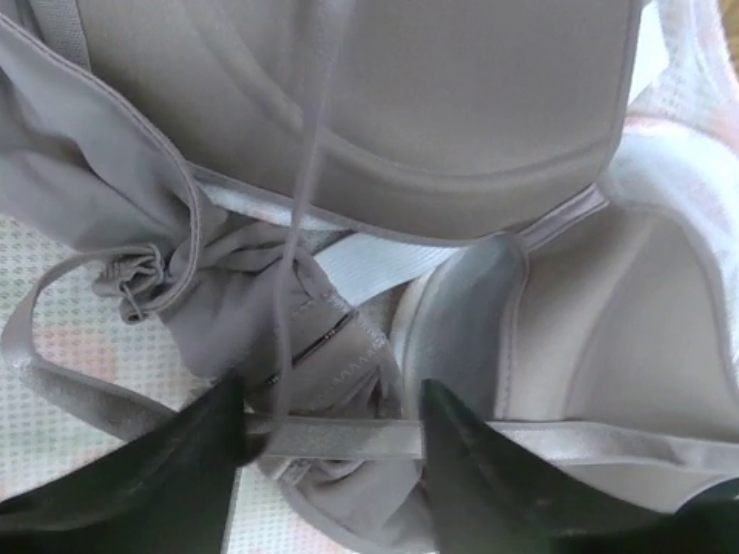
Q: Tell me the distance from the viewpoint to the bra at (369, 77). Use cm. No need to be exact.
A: 14 cm
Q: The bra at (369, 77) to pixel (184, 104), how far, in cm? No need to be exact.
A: 4 cm
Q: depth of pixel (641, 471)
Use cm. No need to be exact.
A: 21 cm
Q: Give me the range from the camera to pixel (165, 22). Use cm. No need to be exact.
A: 12 cm
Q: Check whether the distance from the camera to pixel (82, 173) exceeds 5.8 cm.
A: yep
